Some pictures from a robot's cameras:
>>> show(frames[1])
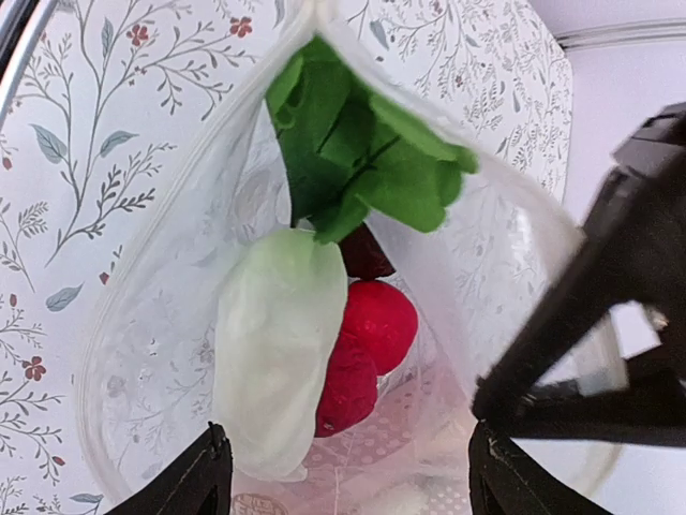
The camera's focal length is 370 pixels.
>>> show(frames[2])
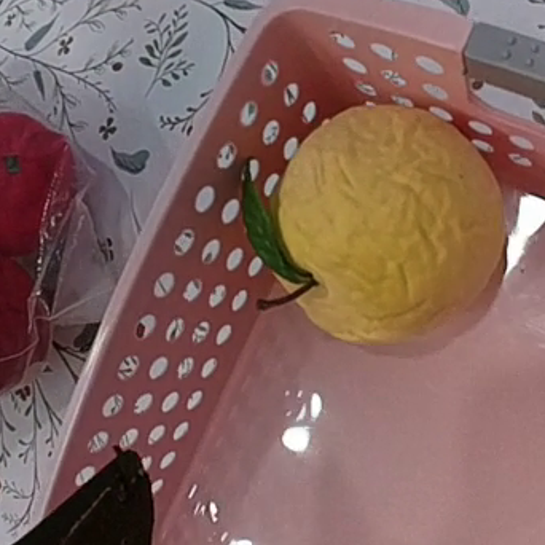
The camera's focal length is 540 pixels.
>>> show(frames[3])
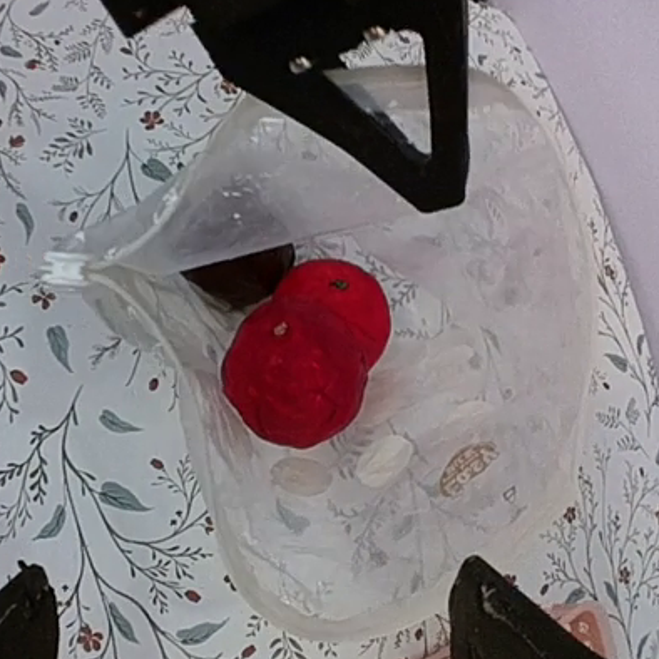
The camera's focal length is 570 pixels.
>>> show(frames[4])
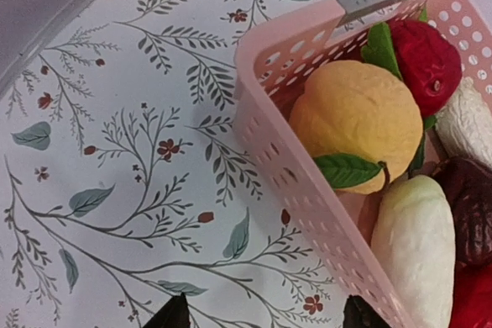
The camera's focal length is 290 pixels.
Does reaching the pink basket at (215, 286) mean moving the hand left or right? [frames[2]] Left
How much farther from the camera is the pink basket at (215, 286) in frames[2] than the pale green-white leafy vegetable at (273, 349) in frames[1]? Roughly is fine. 0.05 m
